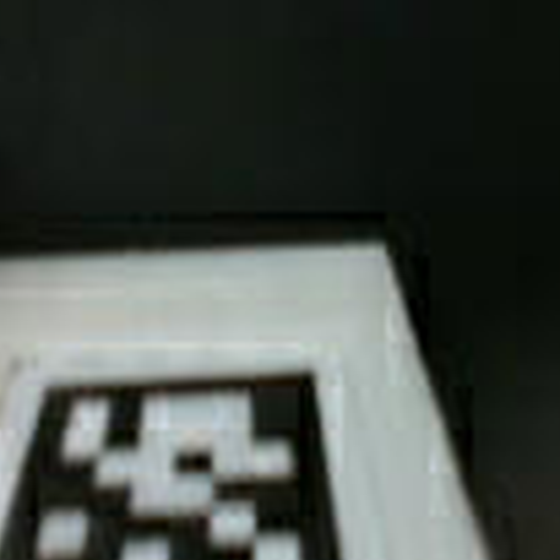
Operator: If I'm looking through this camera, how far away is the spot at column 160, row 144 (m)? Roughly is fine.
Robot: Roughly 0.08 m.
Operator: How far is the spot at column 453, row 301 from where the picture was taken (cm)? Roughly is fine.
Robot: Close to 9 cm.
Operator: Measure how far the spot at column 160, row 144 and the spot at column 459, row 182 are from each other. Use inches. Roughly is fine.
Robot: It comes to 1 in.
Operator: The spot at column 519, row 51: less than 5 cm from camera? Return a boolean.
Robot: false
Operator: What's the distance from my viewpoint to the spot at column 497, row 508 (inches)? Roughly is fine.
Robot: 4 in from the camera.
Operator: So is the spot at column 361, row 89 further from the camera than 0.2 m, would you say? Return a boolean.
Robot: false
